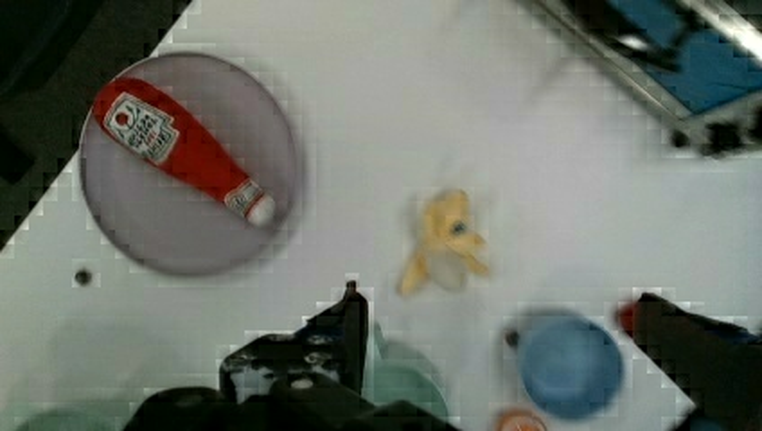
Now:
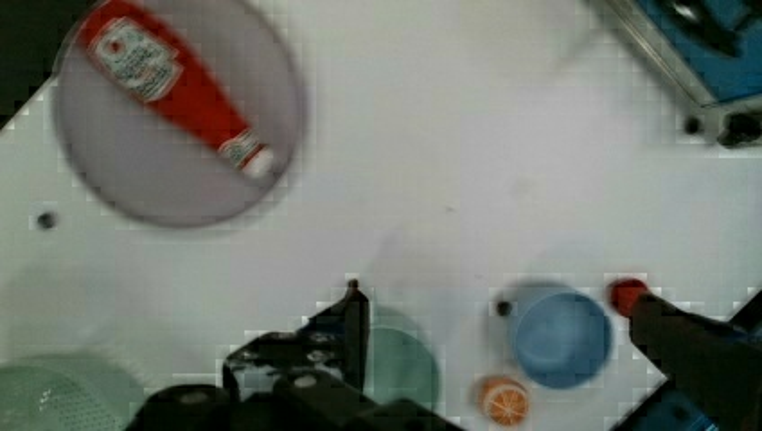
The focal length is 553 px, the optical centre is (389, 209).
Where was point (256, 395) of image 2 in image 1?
on the gripper
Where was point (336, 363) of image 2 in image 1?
on the gripper
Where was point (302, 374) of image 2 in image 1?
on the gripper
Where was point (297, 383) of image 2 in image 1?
on the gripper
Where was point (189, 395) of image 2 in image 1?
on the gripper
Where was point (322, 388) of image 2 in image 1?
on the gripper
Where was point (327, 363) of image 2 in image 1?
on the gripper
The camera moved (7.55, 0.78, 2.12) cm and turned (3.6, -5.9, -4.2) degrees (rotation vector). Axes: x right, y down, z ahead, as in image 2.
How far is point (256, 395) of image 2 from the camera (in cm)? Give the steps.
Match in image 1: it moves with the camera, so can't triangulate
Depth ≈ 10.5 cm
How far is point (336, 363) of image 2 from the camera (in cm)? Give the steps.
Match in image 1: it moves with the camera, so can't triangulate
Depth ≈ 11.2 cm
